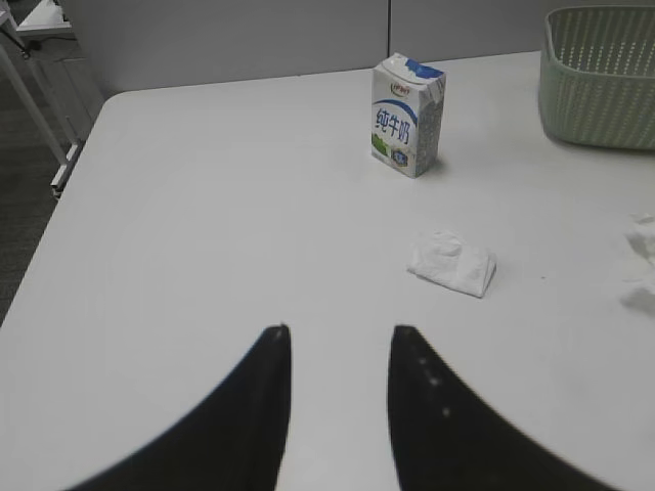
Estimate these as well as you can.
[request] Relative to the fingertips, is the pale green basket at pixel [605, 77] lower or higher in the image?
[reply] higher
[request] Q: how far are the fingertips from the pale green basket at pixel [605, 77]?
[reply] 446 mm
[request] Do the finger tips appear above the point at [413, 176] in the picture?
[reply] no
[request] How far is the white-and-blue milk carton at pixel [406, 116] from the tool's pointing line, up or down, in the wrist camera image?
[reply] up by 3 mm
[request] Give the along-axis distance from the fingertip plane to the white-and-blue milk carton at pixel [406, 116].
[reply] 370 mm
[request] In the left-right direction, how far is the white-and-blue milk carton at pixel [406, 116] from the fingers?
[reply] right by 68 mm
